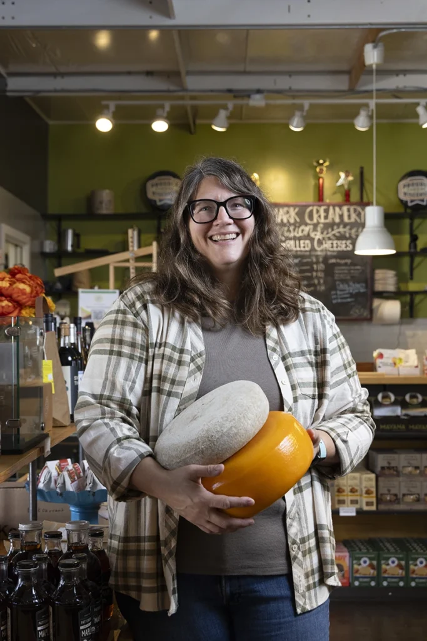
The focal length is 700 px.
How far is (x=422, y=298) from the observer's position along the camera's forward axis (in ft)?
19.7

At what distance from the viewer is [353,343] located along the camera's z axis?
5.93 meters

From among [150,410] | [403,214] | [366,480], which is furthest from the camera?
[403,214]

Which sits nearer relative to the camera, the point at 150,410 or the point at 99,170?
the point at 150,410

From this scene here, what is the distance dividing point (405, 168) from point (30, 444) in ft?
17.2

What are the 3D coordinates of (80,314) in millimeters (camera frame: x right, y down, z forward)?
(-793, -35, 4148)

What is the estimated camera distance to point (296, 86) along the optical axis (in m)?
5.24

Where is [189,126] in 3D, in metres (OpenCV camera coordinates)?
(-0.21, -1.72, 6.20)

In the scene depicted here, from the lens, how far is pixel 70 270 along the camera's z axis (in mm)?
4465

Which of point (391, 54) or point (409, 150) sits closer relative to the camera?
point (391, 54)

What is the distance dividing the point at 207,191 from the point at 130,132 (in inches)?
198

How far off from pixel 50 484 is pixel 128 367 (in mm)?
1003

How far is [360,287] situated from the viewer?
5941mm

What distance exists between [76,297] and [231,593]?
5.02 metres

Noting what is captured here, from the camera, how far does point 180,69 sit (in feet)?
16.1

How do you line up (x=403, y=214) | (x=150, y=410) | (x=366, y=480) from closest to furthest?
(x=150, y=410) < (x=366, y=480) < (x=403, y=214)

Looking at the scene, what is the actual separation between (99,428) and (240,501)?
286 mm

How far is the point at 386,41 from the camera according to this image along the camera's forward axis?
180 inches

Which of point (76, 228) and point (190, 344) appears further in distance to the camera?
point (76, 228)

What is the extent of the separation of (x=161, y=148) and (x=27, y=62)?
156 cm

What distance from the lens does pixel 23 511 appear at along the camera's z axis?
2002 mm

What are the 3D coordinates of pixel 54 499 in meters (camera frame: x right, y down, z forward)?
(-0.49, 0.55, 2.13)

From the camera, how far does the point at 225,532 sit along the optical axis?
108 centimetres
